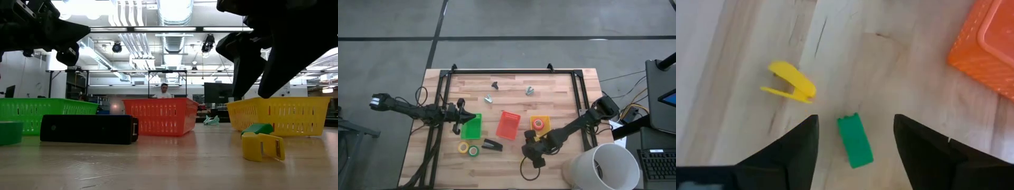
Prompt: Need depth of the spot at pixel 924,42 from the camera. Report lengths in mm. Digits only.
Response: 173

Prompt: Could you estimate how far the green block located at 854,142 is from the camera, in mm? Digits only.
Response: 142

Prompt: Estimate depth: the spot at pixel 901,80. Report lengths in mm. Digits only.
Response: 167

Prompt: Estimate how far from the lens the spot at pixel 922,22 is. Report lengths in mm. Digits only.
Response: 174

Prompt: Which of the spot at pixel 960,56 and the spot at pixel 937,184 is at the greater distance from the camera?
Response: spot at pixel 960,56

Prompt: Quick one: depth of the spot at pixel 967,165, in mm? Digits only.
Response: 59

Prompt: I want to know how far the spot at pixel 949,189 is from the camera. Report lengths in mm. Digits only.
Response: 65

